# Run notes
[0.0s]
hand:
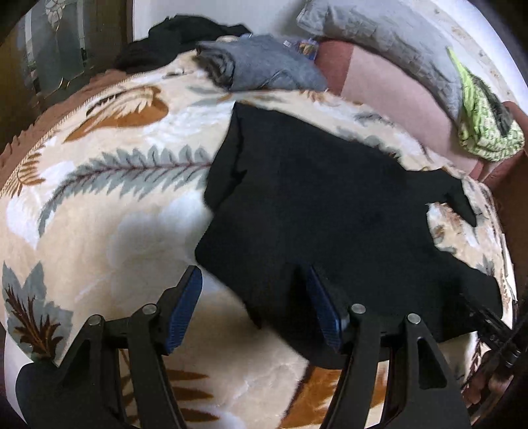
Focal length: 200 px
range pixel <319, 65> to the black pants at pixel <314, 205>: 510 millimeters
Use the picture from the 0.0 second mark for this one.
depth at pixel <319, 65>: 431 millimeters
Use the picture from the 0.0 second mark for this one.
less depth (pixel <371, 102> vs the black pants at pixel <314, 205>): the black pants at pixel <314, 205>
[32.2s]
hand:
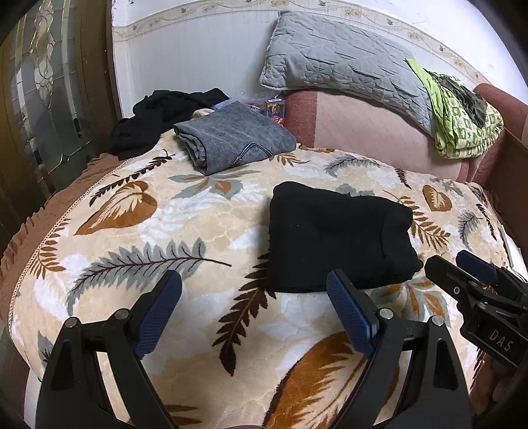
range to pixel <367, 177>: 418 millimeters
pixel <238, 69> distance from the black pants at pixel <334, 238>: 817 millimeters
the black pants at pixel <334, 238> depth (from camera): 221 millimeters
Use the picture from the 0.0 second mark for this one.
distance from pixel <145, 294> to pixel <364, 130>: 419 millimeters
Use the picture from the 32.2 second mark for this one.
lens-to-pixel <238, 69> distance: 696 millimeters
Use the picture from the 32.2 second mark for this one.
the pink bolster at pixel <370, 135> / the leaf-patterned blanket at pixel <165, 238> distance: 594 millimeters
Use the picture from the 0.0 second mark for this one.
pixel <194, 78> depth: 306 millimeters
